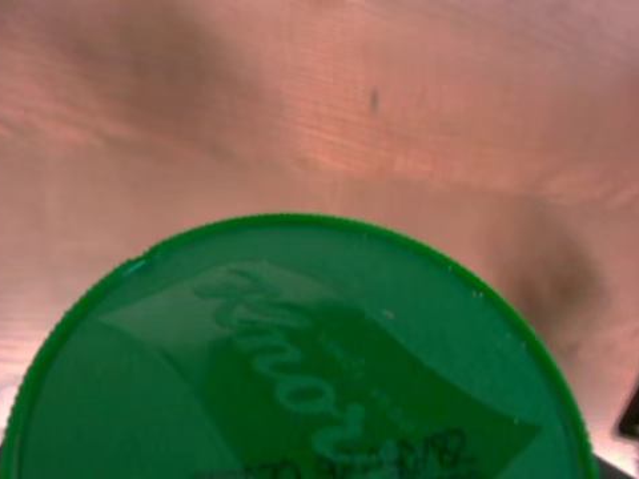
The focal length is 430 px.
At what distance from the camera does the surface at 108,269 appear? No need to be exact. Answer: 14 in
How far away from the viewer does the surface at 527,108 sit? No need to be exact. Answer: 22 in
Please tell me the depth of the surface at 116,172 as seen from the camera. No need to be exact. Answer: 14 in
Which is closest to the camera between the surface at 483,44 and the surface at 389,224? Answer: The surface at 389,224
What's the depth to the surface at 248,198? No need to be exact. Answer: 16 in
distance from the surface at 475,60 to the surface at 116,172? No need to be exact. Answer: 17 in
